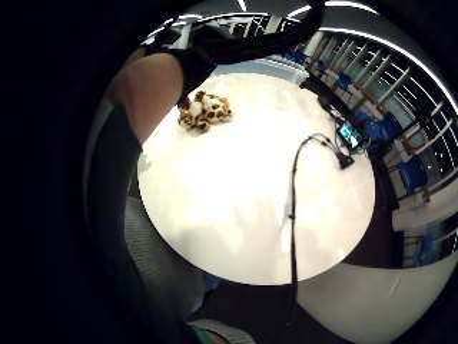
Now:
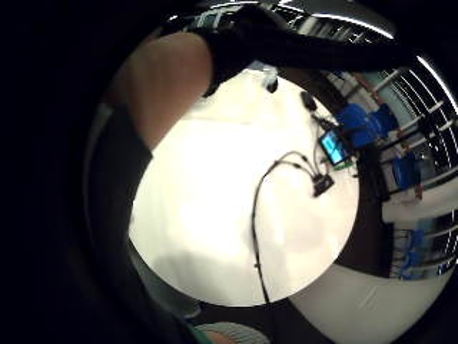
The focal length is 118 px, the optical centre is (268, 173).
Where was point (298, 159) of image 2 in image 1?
[324, 140]
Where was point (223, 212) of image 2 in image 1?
[268, 167]
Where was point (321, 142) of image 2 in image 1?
[339, 132]
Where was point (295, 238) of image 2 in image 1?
[331, 201]
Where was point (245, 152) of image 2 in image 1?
[283, 127]
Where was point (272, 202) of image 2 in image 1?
[309, 166]
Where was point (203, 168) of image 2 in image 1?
[249, 132]
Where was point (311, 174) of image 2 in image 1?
[335, 152]
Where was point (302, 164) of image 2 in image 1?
[328, 143]
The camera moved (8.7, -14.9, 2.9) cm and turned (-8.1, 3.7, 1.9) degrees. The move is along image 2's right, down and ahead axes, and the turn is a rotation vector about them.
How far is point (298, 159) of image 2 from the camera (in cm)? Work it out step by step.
Match in image 1: (324, 140)
Lens distortion: too large to triangulate
Depth ~ 37.8 cm
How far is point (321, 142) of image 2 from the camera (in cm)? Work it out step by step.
Match in image 1: (339, 132)
Lens distortion: too large to triangulate
Depth ~ 42.7 cm
